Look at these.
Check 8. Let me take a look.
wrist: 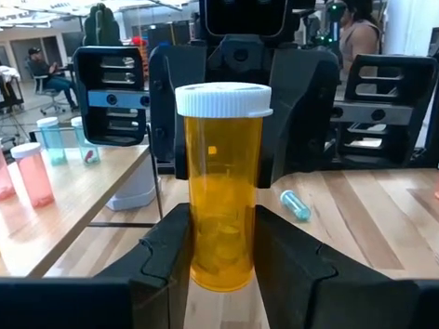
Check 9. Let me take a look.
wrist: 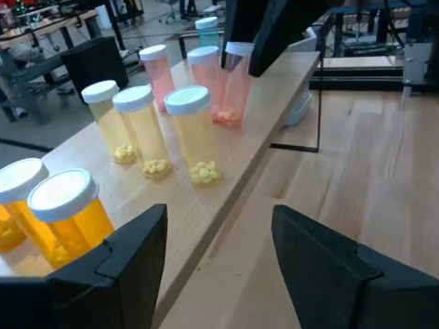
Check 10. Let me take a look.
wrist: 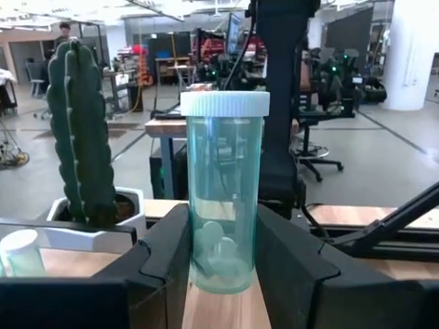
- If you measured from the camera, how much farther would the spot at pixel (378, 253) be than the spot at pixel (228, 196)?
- 41.7 cm more distance.
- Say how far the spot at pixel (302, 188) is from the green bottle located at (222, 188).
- roughly 45.8 cm
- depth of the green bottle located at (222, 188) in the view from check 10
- Around 9.0 cm.
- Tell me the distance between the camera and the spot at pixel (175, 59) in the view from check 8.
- Estimated at 13.9 cm.
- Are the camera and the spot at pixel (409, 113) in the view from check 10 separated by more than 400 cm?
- Yes
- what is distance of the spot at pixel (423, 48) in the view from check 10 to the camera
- The camera is 464.3 cm from the spot at pixel (423, 48) in the view from check 10.
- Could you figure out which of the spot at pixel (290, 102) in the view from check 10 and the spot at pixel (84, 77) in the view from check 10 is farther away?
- The spot at pixel (290, 102) in the view from check 10 is the farther one.
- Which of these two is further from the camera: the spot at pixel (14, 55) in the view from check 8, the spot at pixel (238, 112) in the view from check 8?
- The spot at pixel (14, 55) in the view from check 8 is farther.
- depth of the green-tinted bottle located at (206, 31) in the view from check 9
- Roughly 35.0 cm from the viewpoint.
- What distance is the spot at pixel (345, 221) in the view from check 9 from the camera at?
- 34.1 cm, roughly.
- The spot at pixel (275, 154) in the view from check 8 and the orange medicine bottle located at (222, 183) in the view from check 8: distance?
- approx 3.2 cm
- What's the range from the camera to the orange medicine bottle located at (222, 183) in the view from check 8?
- Somewhere near 8.5 cm.
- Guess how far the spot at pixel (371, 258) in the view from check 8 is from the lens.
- 40.6 cm or so.
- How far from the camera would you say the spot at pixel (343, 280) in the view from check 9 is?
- 6.8 cm or so.
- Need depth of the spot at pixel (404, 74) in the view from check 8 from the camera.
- The depth is 14.5 cm.
